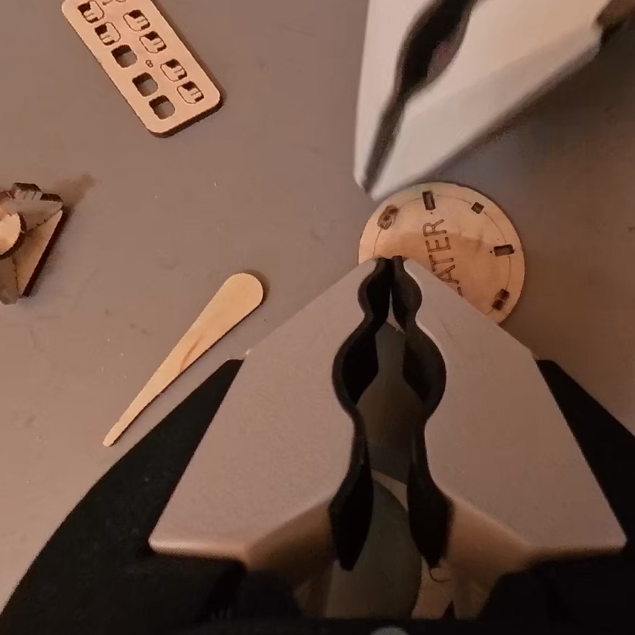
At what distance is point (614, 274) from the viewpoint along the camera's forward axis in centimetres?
14.8

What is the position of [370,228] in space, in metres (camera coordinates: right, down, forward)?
(0.019, -0.028, 0.155)

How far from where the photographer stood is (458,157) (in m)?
0.159

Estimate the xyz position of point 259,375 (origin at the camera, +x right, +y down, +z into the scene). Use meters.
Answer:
(-0.009, 0.011, 0.096)

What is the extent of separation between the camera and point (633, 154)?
15.7cm

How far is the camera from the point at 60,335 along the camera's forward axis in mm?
152

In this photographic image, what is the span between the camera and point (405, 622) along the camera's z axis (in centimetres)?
5.2

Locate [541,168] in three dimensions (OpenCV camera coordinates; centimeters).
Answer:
(7.8, -5.1, 15.7)

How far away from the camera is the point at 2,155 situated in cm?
16.4

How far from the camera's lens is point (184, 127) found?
0.537ft

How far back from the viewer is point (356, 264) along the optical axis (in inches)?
6.03

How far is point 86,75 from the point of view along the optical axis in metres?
0.169
